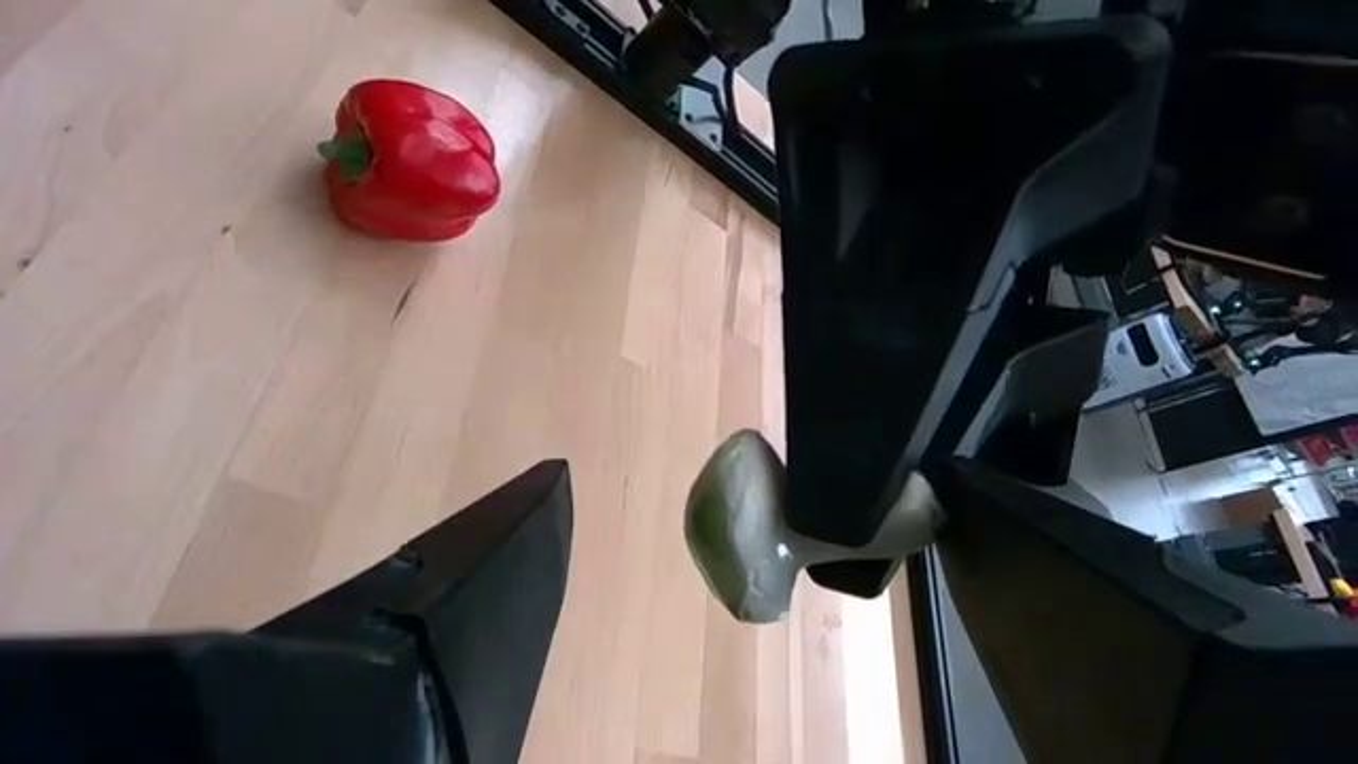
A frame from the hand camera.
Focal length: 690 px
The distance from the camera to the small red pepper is 35.7 centimetres.
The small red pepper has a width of 8.4 centimetres.
